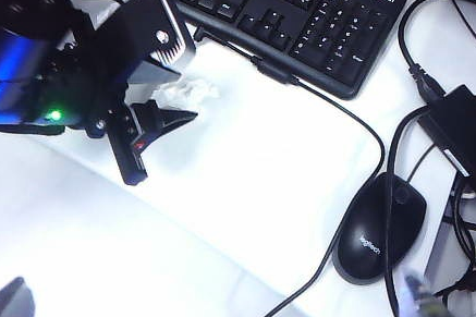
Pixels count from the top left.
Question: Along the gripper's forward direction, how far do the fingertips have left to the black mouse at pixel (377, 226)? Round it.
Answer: 25 cm

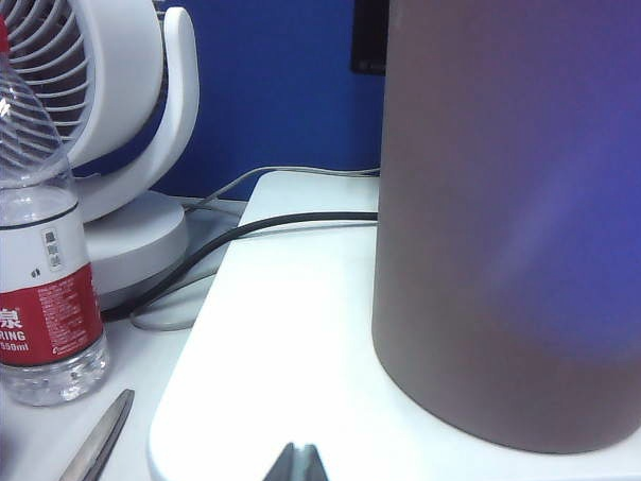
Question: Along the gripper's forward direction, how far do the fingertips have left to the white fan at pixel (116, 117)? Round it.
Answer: 29 cm

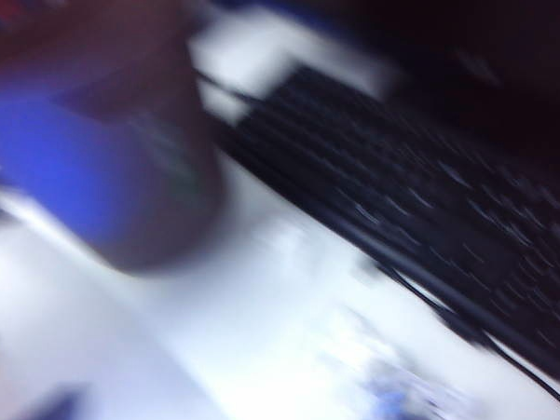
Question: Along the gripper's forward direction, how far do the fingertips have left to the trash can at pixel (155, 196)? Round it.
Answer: 22 cm

